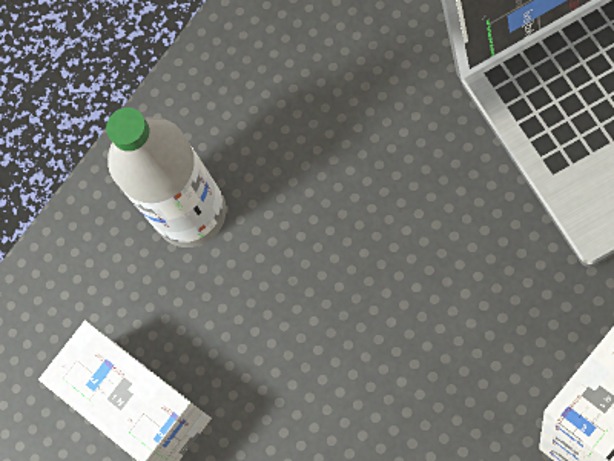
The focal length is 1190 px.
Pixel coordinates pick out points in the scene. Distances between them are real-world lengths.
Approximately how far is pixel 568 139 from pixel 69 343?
44.8 centimetres

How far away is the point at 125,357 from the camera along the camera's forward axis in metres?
0.948

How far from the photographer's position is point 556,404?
788 millimetres

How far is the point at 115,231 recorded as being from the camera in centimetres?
106.5

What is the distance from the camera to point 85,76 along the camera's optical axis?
185.2 centimetres

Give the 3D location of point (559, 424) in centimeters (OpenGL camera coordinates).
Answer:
(16.7, -12.8, -79.2)

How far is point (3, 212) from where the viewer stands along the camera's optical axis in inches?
70.80

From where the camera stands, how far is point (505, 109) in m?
1.029

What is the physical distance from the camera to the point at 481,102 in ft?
3.394

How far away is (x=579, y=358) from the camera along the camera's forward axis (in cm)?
96.2

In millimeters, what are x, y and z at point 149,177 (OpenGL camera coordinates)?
(-121, 41, -912)

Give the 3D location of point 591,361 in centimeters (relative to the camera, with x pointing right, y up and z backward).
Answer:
(18.8, -8.7, -79.3)

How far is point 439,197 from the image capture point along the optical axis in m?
1.025
